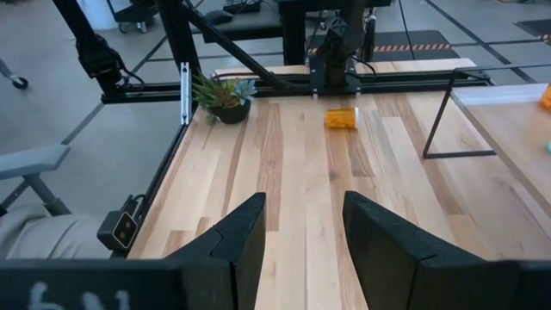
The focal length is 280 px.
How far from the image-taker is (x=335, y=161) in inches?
21.60

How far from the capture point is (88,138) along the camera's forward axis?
204.9 cm

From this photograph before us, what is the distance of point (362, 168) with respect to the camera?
1.738 feet

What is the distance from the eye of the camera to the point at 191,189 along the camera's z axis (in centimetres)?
52.1

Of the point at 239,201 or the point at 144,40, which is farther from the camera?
the point at 144,40

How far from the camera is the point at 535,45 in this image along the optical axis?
2656 millimetres

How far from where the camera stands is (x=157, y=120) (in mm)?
2112

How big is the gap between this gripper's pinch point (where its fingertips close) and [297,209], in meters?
0.37

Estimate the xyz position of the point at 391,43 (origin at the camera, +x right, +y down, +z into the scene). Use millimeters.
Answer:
(1166, -1178, 2885)

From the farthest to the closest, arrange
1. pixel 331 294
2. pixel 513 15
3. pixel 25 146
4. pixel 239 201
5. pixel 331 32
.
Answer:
pixel 513 15, pixel 25 146, pixel 331 32, pixel 239 201, pixel 331 294

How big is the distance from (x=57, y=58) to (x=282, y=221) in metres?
3.98

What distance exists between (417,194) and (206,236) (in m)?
0.48

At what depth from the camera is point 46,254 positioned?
0.65 meters

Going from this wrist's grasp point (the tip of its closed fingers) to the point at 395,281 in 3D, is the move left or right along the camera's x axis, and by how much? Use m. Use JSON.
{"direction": "right", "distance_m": 0.017}

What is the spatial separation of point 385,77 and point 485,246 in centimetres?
48.2

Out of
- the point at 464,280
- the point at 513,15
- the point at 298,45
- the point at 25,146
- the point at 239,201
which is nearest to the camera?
the point at 464,280

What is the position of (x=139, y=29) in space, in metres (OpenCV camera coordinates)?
(-1.833, -1.669, 3.633)

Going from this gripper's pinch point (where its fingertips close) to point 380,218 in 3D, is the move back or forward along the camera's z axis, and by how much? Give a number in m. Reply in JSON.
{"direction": "back", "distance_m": 0.029}

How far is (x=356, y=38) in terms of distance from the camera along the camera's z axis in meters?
0.61

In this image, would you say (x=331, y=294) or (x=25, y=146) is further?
(x=25, y=146)

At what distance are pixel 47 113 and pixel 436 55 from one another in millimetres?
3558

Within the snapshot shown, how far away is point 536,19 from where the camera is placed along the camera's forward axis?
10.151ft

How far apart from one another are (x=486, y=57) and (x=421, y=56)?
58.0 cm

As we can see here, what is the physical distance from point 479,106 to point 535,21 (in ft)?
12.95

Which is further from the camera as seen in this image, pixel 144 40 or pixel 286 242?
pixel 144 40

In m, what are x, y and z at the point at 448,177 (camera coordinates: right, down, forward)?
(0.304, 0.038, 0.497)

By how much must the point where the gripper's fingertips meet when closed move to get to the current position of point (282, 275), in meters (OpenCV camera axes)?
(-0.006, 0.148, 0.282)
